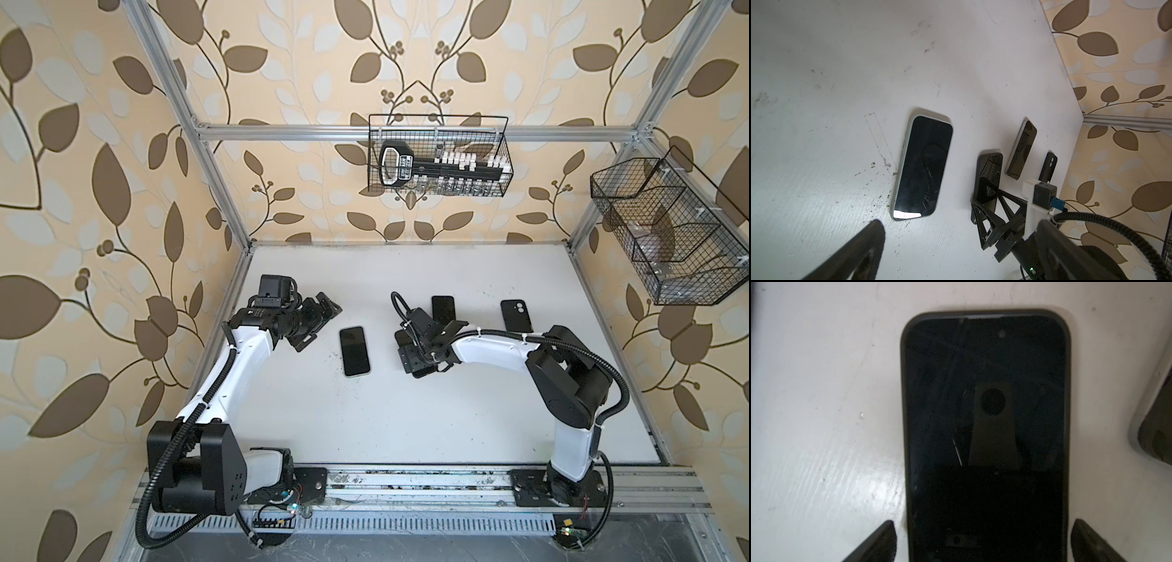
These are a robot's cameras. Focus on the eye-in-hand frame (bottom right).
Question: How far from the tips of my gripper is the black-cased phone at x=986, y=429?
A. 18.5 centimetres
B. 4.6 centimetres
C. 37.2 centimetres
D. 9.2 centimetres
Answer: B. 4.6 centimetres

